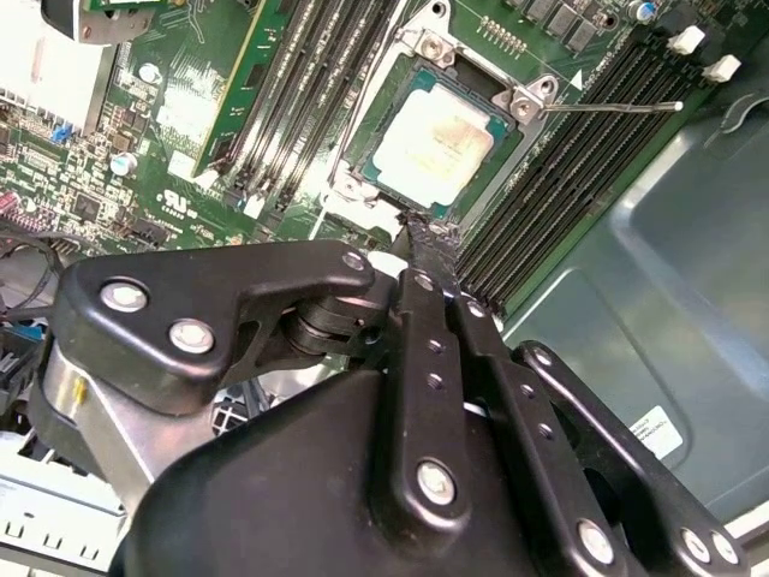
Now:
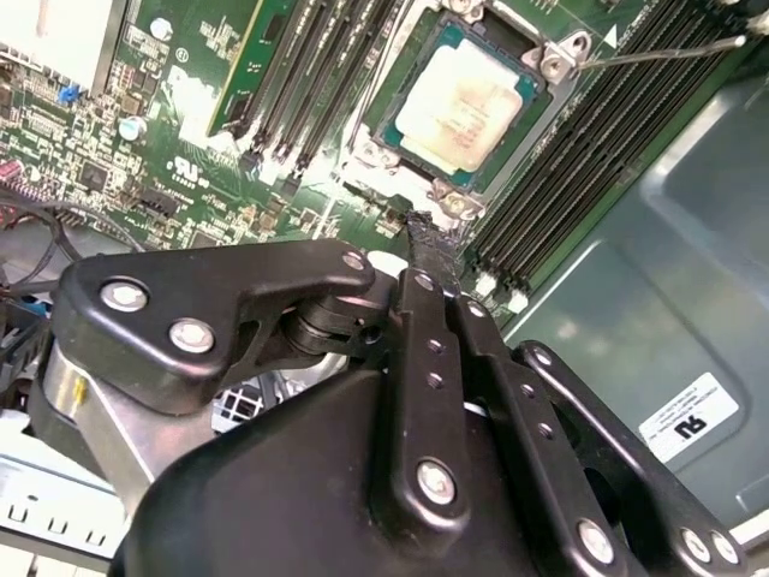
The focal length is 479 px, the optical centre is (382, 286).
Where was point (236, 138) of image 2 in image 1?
[221, 174]
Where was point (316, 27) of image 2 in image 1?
[296, 71]
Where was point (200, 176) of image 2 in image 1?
[188, 207]
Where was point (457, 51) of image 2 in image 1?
[430, 94]
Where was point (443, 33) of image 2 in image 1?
[417, 77]
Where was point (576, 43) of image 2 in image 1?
[544, 86]
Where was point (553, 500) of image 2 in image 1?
on the gripper
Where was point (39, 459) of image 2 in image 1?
[33, 479]
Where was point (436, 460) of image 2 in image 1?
on the gripper
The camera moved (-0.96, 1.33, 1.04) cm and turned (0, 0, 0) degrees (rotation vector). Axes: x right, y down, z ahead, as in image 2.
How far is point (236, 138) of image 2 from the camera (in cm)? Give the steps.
Same point in image 1: (221, 174)
Lens distortion: small
With the camera's turn undone = (221, 174) rotated by (0, 0, 0) degrees = (221, 174)
Disparity in y = 174 - 138 = 36 px
Pixels from centre = 174 - 286 = -112 px
Depth = (focal length * move down - pixels from centre * move ahead) / disparity = (479 * 1.33 - (-112) * 1.04) / 36 = (637.07 - (-116.48)) / 36 = 753.55 / 36 = 20.9 cm
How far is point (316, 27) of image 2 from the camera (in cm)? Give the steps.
Same point in image 1: (296, 71)
Lens distortion: small
With the camera's turn undone = (296, 71) rotated by (0, 0, 0) degrees = (296, 71)
Disparity in y = 71 - 27 = 44 px
Pixels from centre = 71 - 286 = -215 px
Depth = (focal length * move down - pixels from centre * move ahead) / disparity = (479 * 1.33 - (-215) * 1.04) / 44 = (637.07 - (-223.6)) / 44 = 860.67 / 44 = 19.6 cm
